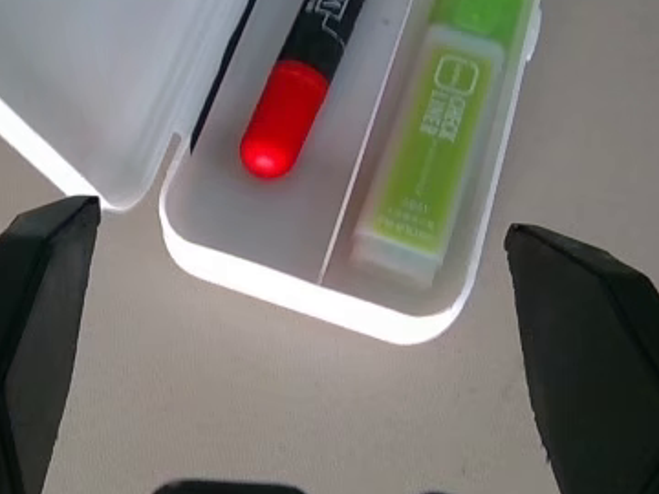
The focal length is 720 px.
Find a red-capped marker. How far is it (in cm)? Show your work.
Position in the image: (286, 110)
Edges: (305, 3), (354, 24)
Span in the image = √((354 - 305)² + (24 - 3)²) = 53 px
Actual span ≈ 1.6 cm
Distance from the camera = focal length × actual span / span in the image = 720 × 1.6 / 53 = 21.7 cm
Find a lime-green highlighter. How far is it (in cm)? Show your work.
Position in the image: (405, 225)
Edges: (409, 92), (488, 120)
Span in the image = √((488 - 409)² + (120 - 92)²) = 84 px
Actual span ≈ 2.4 cm
Distance from the camera = focal length × actual span / span in the image = 720 × 2.4 / 84 = 20.6 cm
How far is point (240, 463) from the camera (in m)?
0.18
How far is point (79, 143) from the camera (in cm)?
16.7
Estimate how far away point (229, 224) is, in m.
0.20
